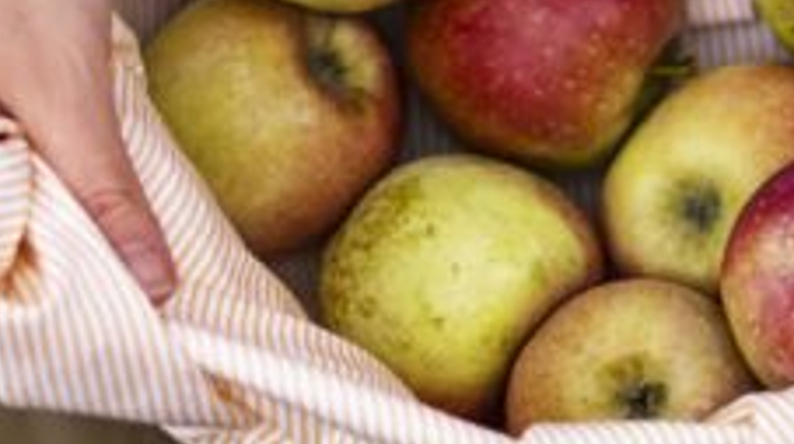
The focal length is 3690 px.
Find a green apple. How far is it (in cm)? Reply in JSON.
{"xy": [456, 274], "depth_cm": 86.7}
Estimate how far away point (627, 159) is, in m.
0.924
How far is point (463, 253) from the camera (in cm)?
87.1
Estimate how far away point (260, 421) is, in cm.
78.8
